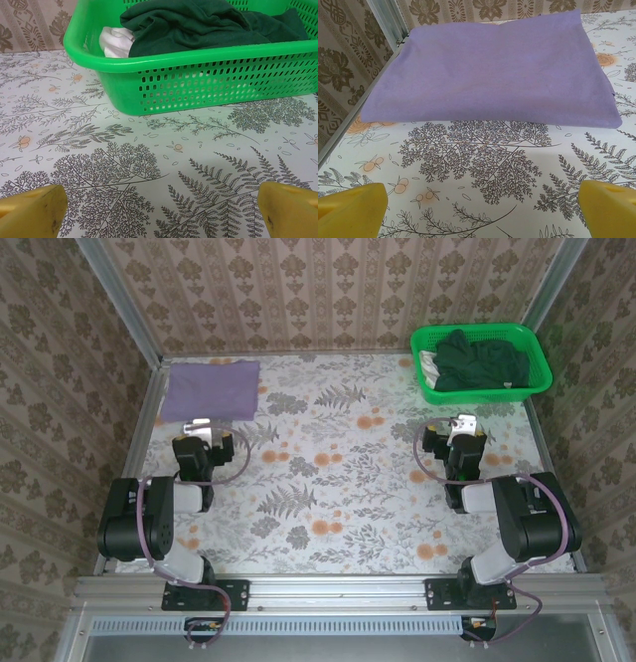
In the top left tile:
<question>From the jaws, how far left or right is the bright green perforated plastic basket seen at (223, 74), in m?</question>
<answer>Right by 0.065 m.</answer>
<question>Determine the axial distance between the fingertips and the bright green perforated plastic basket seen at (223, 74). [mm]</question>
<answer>About 131 mm.</answer>
